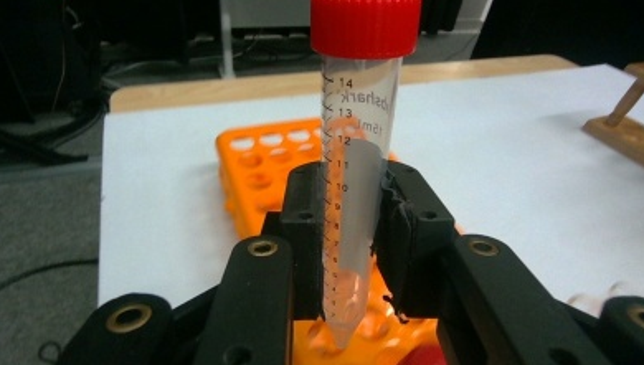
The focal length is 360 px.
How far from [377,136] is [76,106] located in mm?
1648

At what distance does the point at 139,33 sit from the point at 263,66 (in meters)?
0.598

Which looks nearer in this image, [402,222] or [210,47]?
[402,222]

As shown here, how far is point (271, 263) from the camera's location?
0.068 metres

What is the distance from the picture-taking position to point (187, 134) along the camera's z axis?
1.131ft

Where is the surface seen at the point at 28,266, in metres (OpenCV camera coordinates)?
(-0.763, 0.219, 0.916)

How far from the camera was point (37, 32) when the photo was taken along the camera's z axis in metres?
1.077

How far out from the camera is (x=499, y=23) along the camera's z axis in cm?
142.7

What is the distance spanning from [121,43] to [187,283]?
6.338ft

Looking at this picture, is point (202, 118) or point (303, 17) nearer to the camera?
point (202, 118)

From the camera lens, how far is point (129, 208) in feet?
0.879

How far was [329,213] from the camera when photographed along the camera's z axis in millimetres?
89

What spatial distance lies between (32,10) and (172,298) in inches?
49.85

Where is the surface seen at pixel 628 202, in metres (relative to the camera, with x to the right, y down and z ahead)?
(0.295, 0.019, 0.347)

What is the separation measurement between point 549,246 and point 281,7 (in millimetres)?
1657

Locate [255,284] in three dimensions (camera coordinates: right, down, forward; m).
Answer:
(-0.012, 0.018, 0.062)

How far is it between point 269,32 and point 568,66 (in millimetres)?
1822

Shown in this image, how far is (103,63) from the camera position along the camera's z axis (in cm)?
172.1

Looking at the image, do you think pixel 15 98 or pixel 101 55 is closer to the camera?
pixel 15 98

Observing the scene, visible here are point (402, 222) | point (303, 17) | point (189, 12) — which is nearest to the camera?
point (402, 222)

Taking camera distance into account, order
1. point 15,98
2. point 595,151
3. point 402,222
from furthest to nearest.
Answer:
point 15,98 > point 595,151 > point 402,222

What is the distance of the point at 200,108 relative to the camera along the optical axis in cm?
38.2

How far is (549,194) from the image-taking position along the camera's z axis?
342 millimetres
